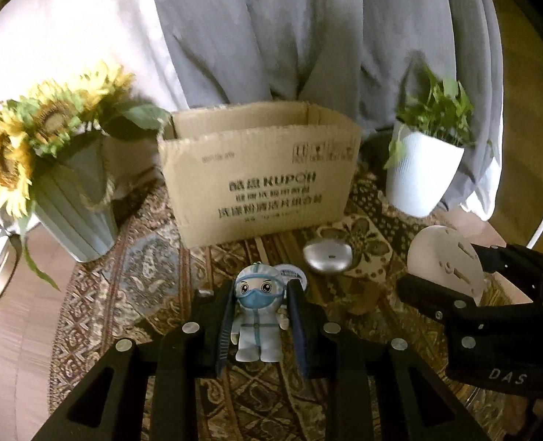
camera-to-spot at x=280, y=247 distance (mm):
294
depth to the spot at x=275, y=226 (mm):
298
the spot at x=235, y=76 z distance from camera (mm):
290
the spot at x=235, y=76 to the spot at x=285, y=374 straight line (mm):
383
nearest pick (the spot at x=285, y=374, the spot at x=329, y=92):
spot at x=285, y=374
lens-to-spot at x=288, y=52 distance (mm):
286
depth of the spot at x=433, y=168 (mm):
283
